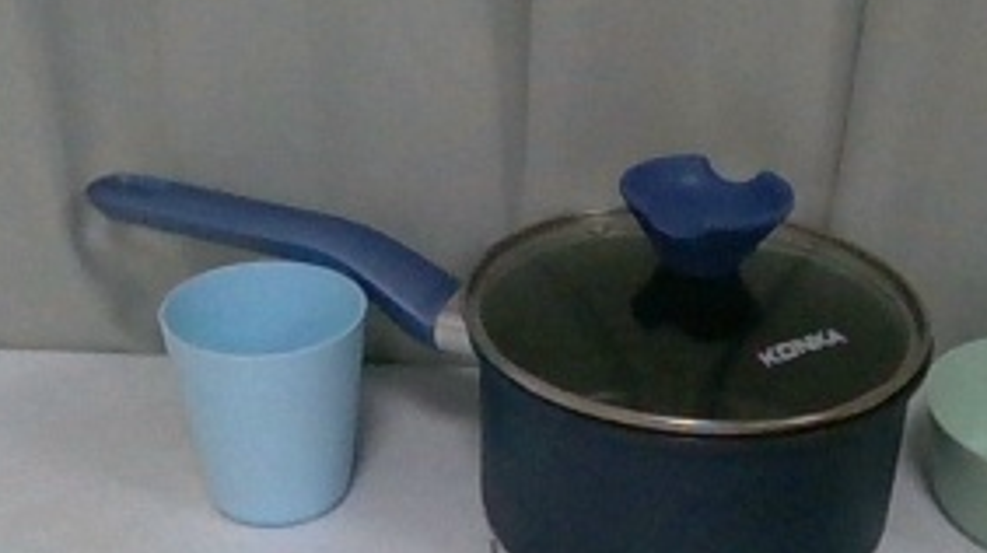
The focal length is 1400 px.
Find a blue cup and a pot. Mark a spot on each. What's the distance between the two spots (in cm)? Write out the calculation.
Blue cup: pixel (285, 390), depth ≈ 50.6 cm
Pot: pixel (621, 470), depth ≈ 46.6 cm
Difference across the image ≈ 12.1 cm
Depth difference = 50.6 − 46.6 = 4.0 cm
Distance = √(difference across the image² + depth difference²) = √(12.1² + 4.0²) = 12.7 cm
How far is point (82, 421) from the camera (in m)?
0.609
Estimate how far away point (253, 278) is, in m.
0.555
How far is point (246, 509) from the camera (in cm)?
54.3
